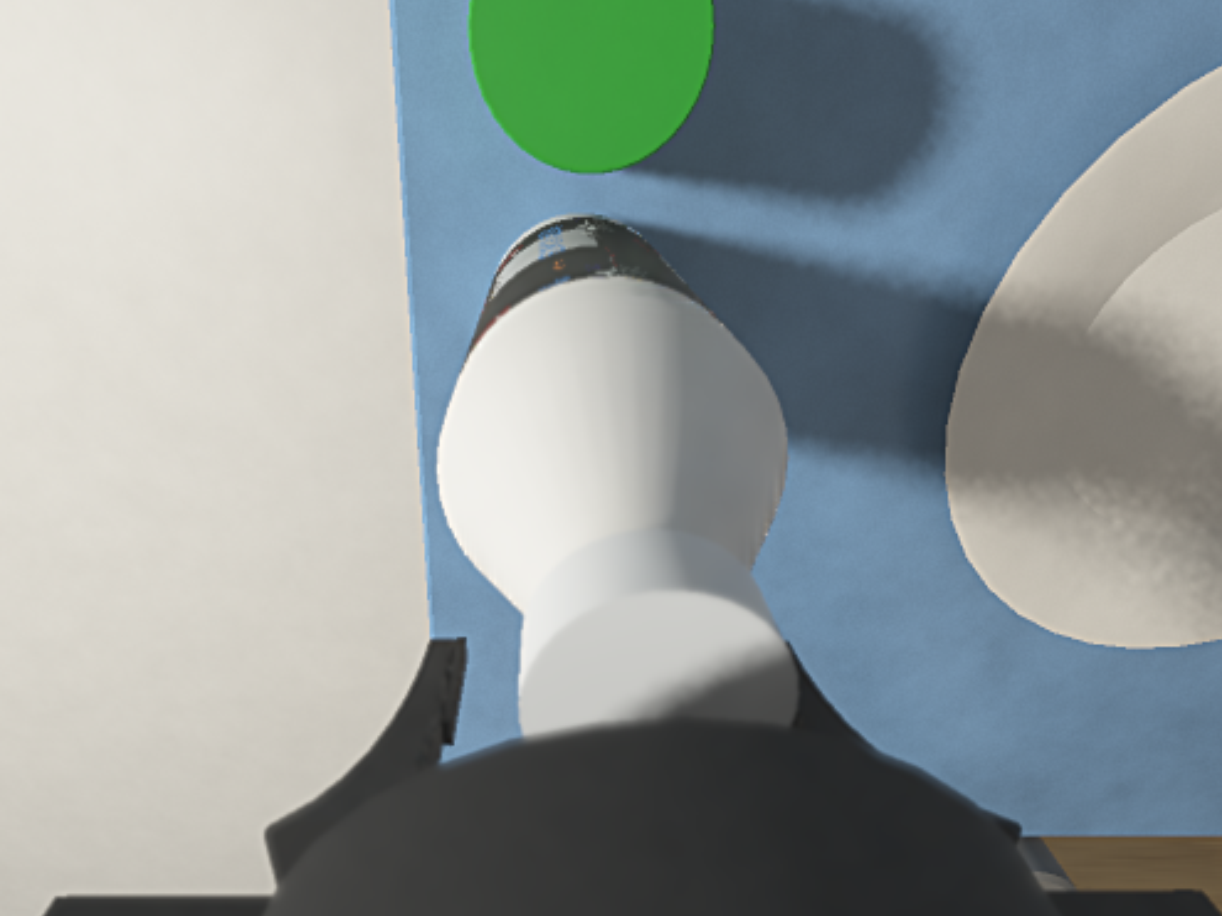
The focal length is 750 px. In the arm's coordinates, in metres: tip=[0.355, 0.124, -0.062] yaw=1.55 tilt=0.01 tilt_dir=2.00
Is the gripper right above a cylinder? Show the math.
Cylinder: at (591, 25)
Going straight down, the gripper lands at: (610, 647)
Error right in the picture ≈ -0.002 m
Error up in the picture ≈ 0.095 m
Picture right, in the arm's axes = (cos(yaw), sin(yaw)) = (cos(1.55), sin(1.55)) = (0.021, 1.000)
Picture up, in the arm's axes = (-sin(yaw), cos(yaw)) = (-1.000, 0.021)
Move = error right × picture right + error up × picture up = -0.002 × (0.021, 1.000) + 0.095 × (-1.000, 0.021) = (-0.095, 0.000) m
Goal = tip + move = (0.355, 0.124) + (-0.095, 0.000) = (0.260, 0.124) m
Length of the move = √((-0.095)² + 0.000²) = 0.095 m
Lined up (within 0.02 m)? 0.095 ≥ 0.02, so no
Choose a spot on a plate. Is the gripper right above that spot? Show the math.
Plate: at (1131, 388)
Going straight down, the gripper lands at: (610, 647)
Error right in the picture ≈ 0.202 m
Error up in the picture ≈ -0.002 m
Picture right, in the arm's axes = (cos(yaw), sin(yaw)) = (cos(1.55), sin(1.55)) = (0.021, 1.000)
Picture up, in the arm's axes = (-sin(yaw), cos(yaw)) = (-1.000, 0.021)
Move = error right × picture right + error up × picture up = 0.202 × (0.021, 1.000) + (-0.002) × (-1.000, 0.021) = (0.006, 0.202) m
Goal = tip + move = (0.355, 0.124) + (0.006, 0.202) = (0.361, 0.326) m
Length of the move = √(0.006² + 0.202²) = 0.202 m
Lined up (within 0.02 m)? 0.202 ≥ 0.02, so no
